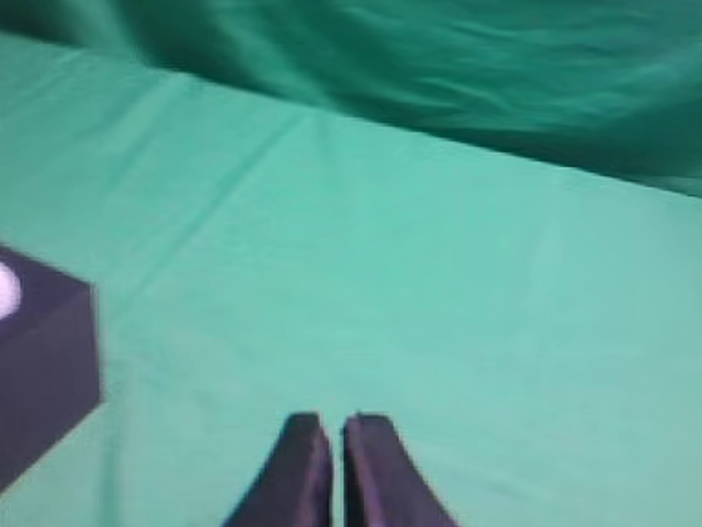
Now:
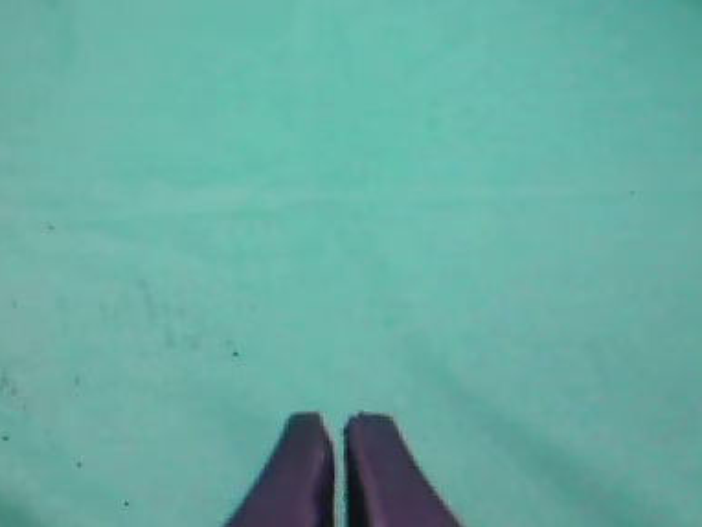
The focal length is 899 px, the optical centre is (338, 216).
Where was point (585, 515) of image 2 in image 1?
out of view
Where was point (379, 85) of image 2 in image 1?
[589, 384]
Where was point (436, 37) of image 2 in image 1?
[653, 347]
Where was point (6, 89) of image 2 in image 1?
[283, 274]
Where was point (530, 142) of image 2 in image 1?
out of view
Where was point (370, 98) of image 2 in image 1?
[578, 396]
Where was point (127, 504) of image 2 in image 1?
out of view
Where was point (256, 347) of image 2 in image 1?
out of view
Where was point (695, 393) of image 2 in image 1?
out of view
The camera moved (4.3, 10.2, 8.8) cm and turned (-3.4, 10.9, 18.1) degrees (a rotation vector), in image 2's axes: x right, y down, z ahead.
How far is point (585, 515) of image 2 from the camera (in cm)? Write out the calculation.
Match in image 1: out of view, so can't triangulate
Estimated depth ≈ 26.1 cm
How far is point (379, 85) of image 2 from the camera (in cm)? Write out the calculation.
Match in image 1: (589, 384)
Lens distortion: small
Without the rotation = (589, 384) rotated by (3.4, -10.9, -18.1) degrees = (443, 269)
Shift in y = 269 - 85 = 184 px
Pixels from centre = 269 - 216 = 53 px
Depth = (focal length · move down - pixels from centre · move ahead) / shift = (899 · 10.2 - 53 · 8.8) / 184 = (9169.8 - 466.4) / 184 = 8703.4 / 184 = 47.3 cm
